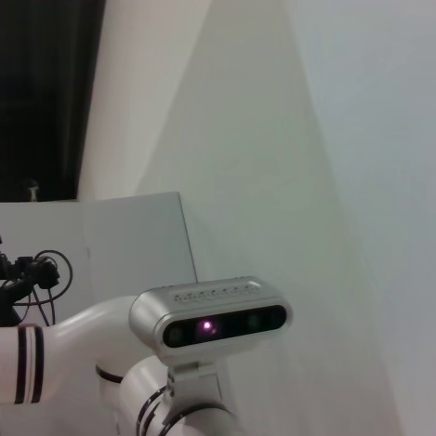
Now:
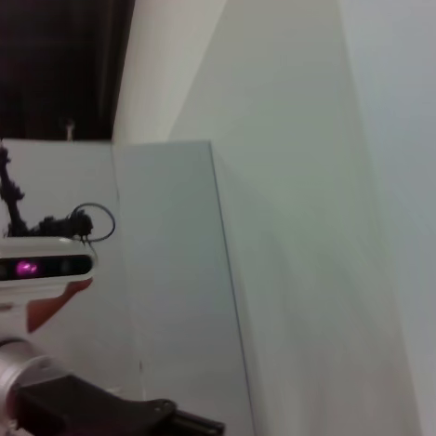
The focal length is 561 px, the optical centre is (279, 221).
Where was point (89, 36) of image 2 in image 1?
[51, 97]
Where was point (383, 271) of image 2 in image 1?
[356, 306]
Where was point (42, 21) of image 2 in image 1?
[3, 85]
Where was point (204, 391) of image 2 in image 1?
out of view
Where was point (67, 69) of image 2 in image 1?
[29, 130]
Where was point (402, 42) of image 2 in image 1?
[358, 88]
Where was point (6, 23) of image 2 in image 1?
out of view
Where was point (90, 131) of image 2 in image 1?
[54, 190]
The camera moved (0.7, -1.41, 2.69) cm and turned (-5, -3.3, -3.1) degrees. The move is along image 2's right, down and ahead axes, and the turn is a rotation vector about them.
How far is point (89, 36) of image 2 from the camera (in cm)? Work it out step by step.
Same point in image 1: (51, 97)
Lens distortion: small
With the camera's turn undone = (51, 97) rotated by (5, 3.3, 3.1) degrees = (91, 36)
Parallax in x = 91 - 89 = 2 px, too small to triangulate
Depth ≈ 486.9 cm
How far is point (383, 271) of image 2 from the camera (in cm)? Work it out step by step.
Same point in image 1: (356, 306)
Lens distortion: small
With the camera's turn undone = (356, 306) rotated by (5, 3.3, 3.1) degrees = (385, 262)
Parallax in y = 262 - 271 = -9 px, too small to triangulate
Depth ≈ 92.4 cm
